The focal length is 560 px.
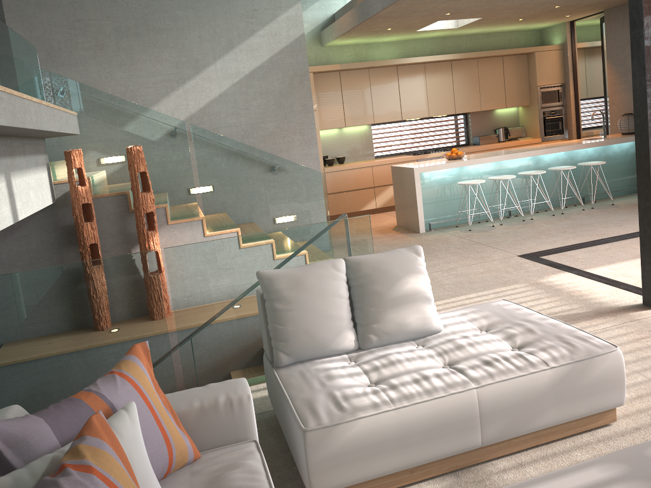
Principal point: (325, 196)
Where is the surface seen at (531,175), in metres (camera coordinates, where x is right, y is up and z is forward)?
(2.84, 0.29, 7.75)

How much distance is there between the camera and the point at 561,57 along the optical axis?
10359mm

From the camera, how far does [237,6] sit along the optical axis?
6723mm

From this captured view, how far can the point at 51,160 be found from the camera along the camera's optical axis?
16.8ft

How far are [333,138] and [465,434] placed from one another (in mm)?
7798

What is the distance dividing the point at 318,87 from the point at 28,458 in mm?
8239

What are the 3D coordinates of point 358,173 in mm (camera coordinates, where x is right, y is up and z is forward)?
(553, 401, 9483)

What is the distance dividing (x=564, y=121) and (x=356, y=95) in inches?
159

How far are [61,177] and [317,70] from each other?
497cm

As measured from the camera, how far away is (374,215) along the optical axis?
9.50m

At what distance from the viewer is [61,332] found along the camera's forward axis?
3.27 meters

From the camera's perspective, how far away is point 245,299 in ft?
11.7

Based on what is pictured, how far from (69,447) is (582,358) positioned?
7.13 ft

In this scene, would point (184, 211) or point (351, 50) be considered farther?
point (351, 50)

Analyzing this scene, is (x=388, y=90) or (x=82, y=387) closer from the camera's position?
(x=82, y=387)

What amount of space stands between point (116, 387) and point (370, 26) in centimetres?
714

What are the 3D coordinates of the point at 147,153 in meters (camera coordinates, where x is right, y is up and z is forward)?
(-1.69, 0.41, 5.33)

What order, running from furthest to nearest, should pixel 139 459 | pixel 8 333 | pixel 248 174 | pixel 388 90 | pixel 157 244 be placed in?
pixel 388 90
pixel 248 174
pixel 157 244
pixel 8 333
pixel 139 459

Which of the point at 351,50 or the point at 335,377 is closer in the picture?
the point at 335,377

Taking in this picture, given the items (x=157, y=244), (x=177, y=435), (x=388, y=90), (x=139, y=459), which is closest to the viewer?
(x=139, y=459)

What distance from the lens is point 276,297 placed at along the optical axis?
290cm

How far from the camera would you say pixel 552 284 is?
4890 millimetres

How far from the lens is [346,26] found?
8.42 meters
